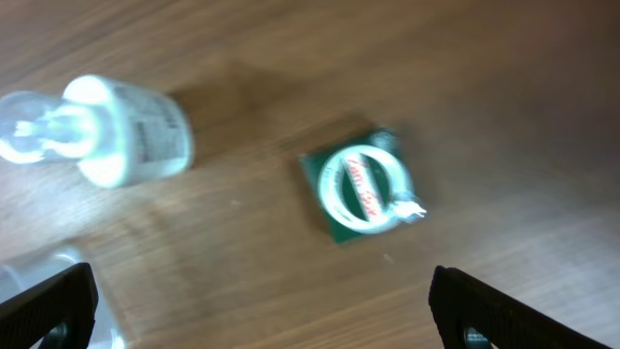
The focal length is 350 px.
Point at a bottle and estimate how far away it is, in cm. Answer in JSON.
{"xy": [114, 128], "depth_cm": 17.3}
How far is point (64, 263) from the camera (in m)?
0.274
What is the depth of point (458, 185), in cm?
24.7
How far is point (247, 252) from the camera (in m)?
0.267
